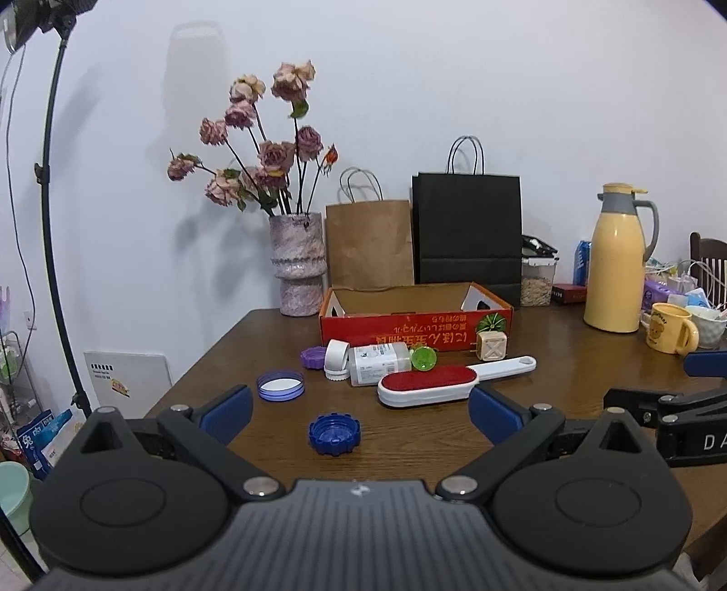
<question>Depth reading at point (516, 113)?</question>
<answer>77.3 cm</answer>
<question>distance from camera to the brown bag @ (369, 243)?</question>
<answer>81.3 cm</answer>
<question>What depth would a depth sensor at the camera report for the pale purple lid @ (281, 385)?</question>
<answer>46.5 cm</answer>
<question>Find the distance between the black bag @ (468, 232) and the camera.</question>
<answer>75.7 cm</answer>
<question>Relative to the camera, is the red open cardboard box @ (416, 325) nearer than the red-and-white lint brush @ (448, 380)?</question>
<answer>no</answer>
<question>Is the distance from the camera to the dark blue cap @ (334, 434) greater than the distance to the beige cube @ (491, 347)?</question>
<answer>no</answer>
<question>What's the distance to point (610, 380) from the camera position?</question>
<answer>40.8 cm</answer>
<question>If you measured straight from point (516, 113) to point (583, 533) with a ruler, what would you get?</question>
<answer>101.4 cm</answer>
